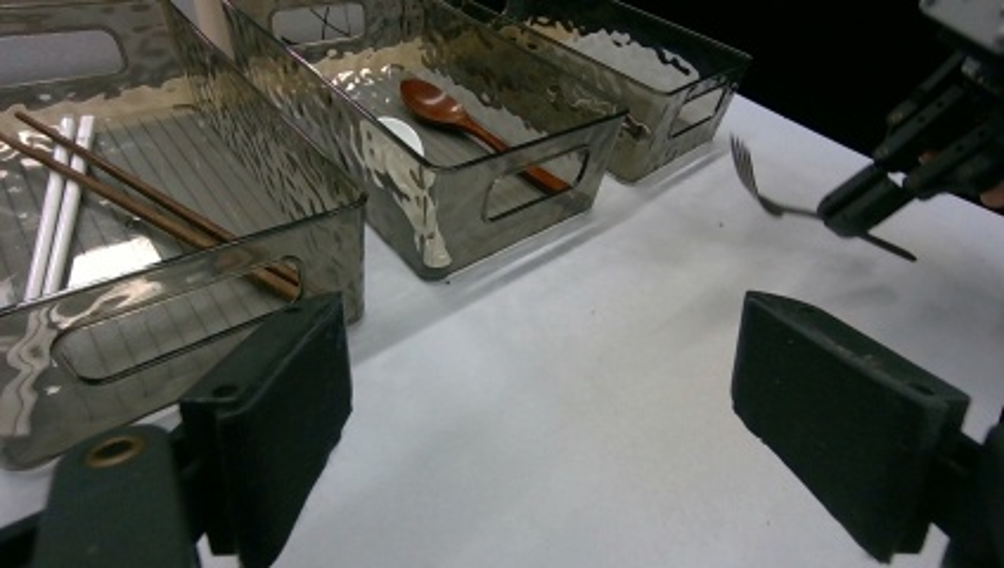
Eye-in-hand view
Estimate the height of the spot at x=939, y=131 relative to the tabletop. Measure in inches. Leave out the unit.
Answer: 4
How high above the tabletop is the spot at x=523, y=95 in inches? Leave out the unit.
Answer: 2
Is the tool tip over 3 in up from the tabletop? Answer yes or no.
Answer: Yes
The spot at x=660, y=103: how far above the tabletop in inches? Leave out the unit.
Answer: 3
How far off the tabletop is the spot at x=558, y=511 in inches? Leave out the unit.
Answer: 0
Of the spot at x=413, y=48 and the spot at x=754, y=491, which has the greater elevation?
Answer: spot at x=413, y=48
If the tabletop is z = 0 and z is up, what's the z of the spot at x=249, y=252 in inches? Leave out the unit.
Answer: 3
